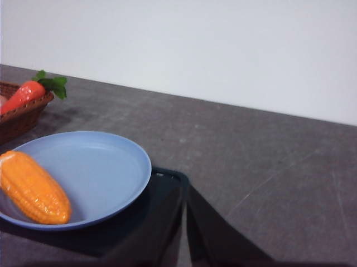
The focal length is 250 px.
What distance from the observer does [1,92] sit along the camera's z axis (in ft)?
1.62

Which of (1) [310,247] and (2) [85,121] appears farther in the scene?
(2) [85,121]

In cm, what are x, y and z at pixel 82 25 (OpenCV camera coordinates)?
(-28.2, -30.4, 71.3)

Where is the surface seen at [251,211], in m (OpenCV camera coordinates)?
(0.093, 0.107, 0.342)

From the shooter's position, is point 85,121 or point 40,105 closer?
point 40,105

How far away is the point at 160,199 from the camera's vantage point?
1.114 feet

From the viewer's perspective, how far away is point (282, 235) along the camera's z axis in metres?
0.31

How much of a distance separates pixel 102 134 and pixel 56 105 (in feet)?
0.79

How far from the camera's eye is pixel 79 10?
0.70 meters

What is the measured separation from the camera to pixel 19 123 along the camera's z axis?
423 millimetres

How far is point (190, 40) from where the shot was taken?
2.203 feet

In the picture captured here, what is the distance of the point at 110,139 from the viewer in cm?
41.6

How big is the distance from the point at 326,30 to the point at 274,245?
0.54m

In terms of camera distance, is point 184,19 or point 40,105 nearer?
point 40,105

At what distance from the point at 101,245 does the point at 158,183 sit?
123 mm

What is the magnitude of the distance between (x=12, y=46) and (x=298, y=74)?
854 millimetres

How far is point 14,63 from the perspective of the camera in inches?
32.06
